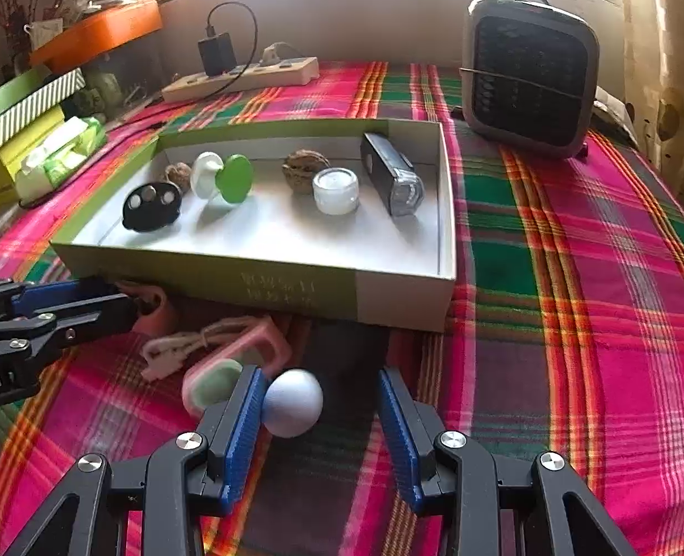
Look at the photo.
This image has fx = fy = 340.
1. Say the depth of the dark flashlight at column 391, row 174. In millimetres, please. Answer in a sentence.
The distance between the lens and the dark flashlight at column 391, row 174 is 182 mm.
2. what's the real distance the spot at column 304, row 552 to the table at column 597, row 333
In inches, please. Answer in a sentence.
The vector from the spot at column 304, row 552 to the table at column 597, row 333 has a length of 6.4 in.
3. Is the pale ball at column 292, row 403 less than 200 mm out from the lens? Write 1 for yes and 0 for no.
1
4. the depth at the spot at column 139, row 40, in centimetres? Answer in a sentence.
The spot at column 139, row 40 has a depth from the camera of 44.5 cm.
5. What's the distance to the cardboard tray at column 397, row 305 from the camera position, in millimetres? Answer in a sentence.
From where the picture was taken, the cardboard tray at column 397, row 305 is about 136 mm away.
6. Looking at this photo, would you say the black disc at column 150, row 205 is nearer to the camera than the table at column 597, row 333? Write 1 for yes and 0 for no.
0
